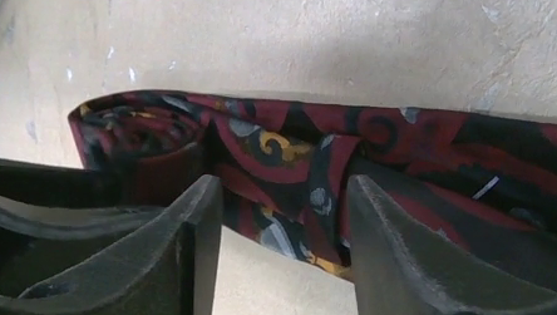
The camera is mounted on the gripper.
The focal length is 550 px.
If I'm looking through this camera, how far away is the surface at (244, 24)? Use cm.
The camera is 21.8cm from the surface at (244, 24).
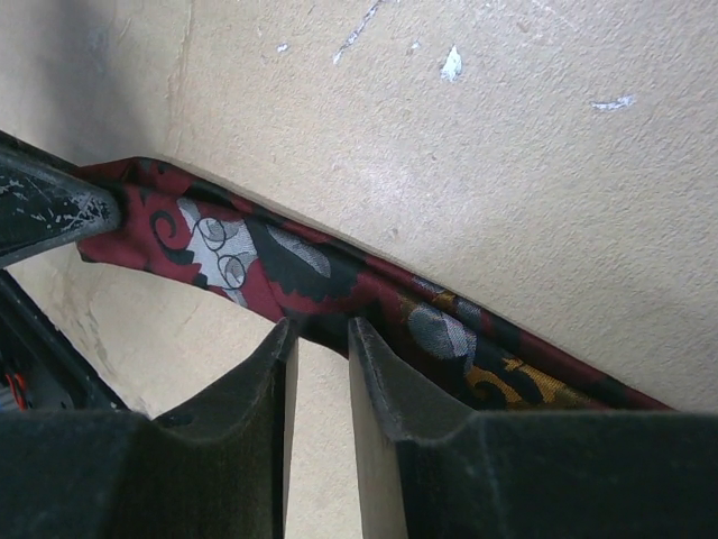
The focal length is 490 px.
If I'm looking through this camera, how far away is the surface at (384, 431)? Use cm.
The camera is 7.0cm from the surface at (384, 431).
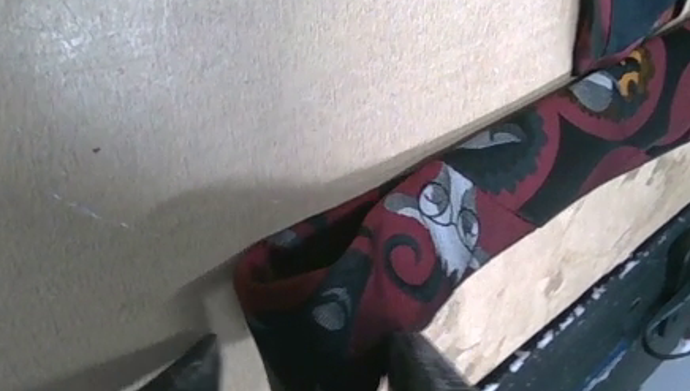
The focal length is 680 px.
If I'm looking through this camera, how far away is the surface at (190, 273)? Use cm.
The camera is 14.4cm from the surface at (190, 273).
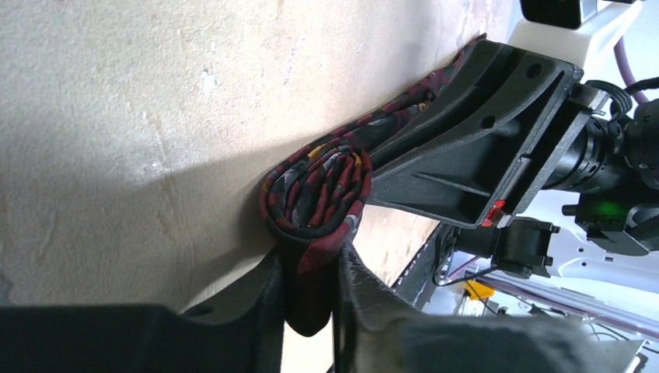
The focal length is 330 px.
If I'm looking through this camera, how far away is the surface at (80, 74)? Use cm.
The camera is 8.3cm from the surface at (80, 74).
